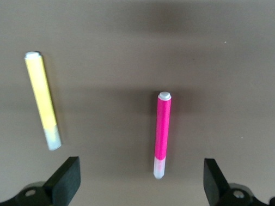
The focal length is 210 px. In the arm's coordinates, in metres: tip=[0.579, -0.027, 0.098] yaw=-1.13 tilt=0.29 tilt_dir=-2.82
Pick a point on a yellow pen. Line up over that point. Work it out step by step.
Yellow pen: at (42, 98)
Spot straight below the gripper: (150, 100)
Gap right in the picture ≈ -0.132 m
Gap up in the picture ≈ 0.007 m
Picture right, in the arm's axes = (cos(yaw), sin(yaw)) = (cos(-1.13), sin(-1.13)) = (0.427, -0.904)
Picture up, in the arm's axes = (-sin(yaw), cos(yaw)) = (0.904, 0.427)
Move = gap right * picture right + gap up * picture up = -0.132 * (0.427, -0.904) + 0.007 * (0.904, 0.427) = (-0.050, 0.122) m
Target = tip + move = (0.579, -0.027) + (-0.050, 0.122) = (0.529, 0.095) m
Length of the move = sqrt((-0.050)^2 + 0.122^2) = 0.132 m
Lined up already (within 0.02 m)? 0.132 >= 0.02, so no
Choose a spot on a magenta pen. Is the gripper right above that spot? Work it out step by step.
Magenta pen: at (161, 130)
Spot straight below the gripper: (150, 100)
Gap right in the picture ≈ 0.014 m
Gap up in the picture ≈ -0.038 m
Picture right, in the arm's axes = (cos(yaw), sin(yaw)) = (cos(-1.13), sin(-1.13)) = (0.427, -0.904)
Picture up, in the arm's axes = (-sin(yaw), cos(yaw)) = (0.904, 0.427)
Move = gap right * picture right + gap up * picture up = 0.014 * (0.427, -0.904) + (-0.038) * (0.904, 0.427) = (-0.028, -0.029) m
Target = tip + move = (0.579, -0.027) + (-0.028, -0.029) = (0.551, -0.056) m
Length of the move = sqrt((-0.028)^2 + (-0.029)^2) = 0.040 m
Lined up (within 0.02 m)? 0.040 >= 0.02, so no
